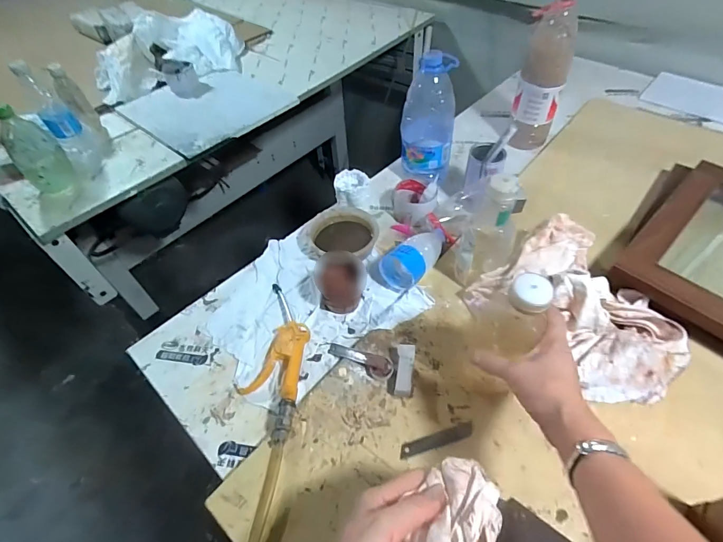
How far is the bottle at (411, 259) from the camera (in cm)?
65.7
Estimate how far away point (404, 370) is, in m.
0.527
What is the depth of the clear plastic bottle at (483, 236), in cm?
57.3
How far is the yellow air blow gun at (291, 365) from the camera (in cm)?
57.0
